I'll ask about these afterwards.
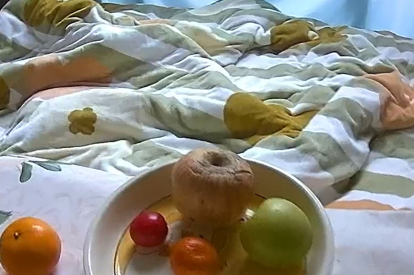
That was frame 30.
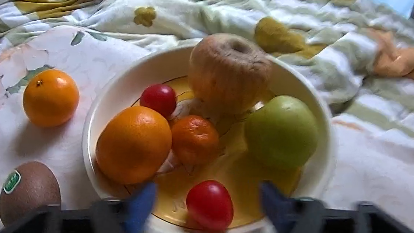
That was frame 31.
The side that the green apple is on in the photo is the right.
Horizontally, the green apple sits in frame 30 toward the right.
